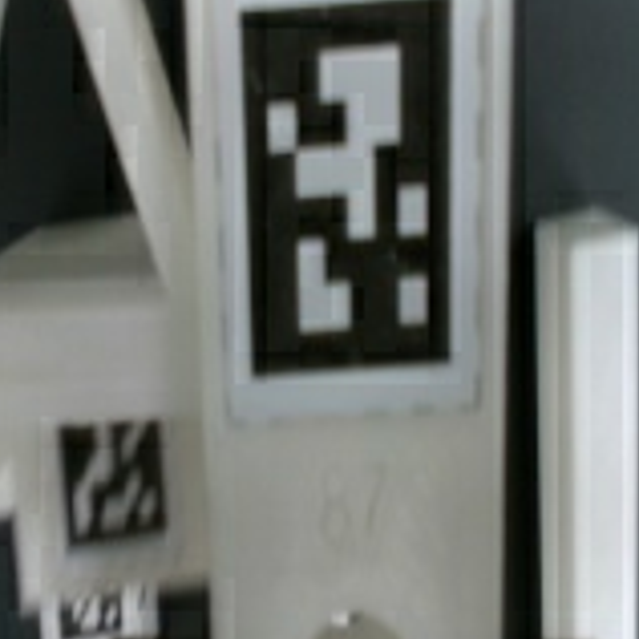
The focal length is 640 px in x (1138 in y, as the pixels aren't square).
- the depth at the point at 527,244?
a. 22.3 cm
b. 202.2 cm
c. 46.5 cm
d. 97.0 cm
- a
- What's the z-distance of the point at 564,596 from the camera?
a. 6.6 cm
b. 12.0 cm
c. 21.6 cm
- c
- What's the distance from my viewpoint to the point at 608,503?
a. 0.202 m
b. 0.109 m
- a
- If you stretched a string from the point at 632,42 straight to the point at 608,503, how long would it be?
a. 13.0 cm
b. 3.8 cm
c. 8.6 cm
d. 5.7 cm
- c
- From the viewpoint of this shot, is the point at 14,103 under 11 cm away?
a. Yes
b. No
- b
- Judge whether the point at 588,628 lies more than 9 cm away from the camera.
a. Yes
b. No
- a
